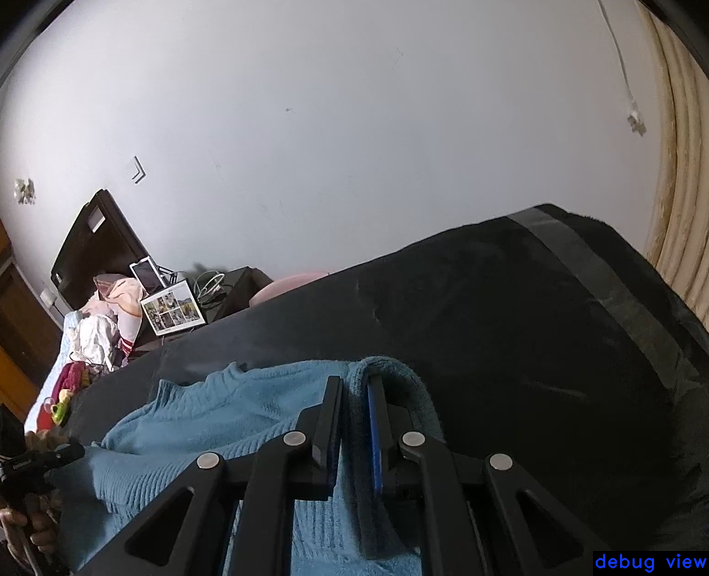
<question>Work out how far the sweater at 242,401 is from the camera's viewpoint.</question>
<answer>0.22 metres.</answer>
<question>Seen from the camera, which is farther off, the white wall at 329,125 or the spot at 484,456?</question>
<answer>The white wall at 329,125.</answer>
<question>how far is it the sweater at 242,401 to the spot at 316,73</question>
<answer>0.67 metres.</answer>
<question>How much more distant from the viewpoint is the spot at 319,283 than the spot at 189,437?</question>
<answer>0.14 metres.</answer>
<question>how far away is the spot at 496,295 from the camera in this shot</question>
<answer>0.22 metres.</answer>
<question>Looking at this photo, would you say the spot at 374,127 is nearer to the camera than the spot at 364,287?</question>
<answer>No.</answer>
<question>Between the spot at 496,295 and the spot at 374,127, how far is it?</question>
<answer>0.53 metres.</answer>
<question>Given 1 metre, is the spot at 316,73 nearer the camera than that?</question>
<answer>Yes.</answer>
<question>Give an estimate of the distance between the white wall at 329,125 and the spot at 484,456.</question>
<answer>0.70 metres.</answer>
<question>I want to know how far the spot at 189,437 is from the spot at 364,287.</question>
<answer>0.23 metres.</answer>
